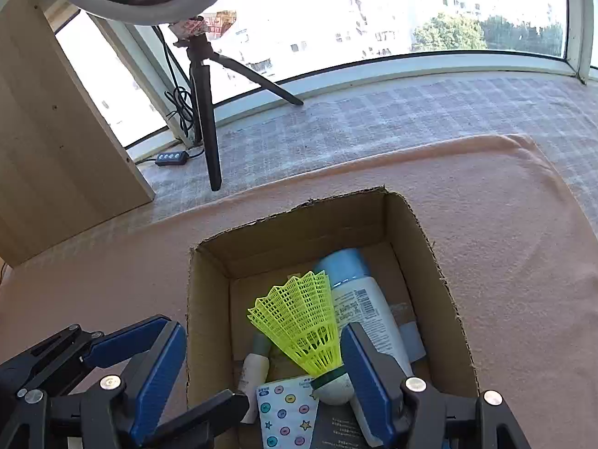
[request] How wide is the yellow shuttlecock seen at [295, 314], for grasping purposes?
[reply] 4.7cm
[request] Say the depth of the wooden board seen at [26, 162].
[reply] 33.3cm
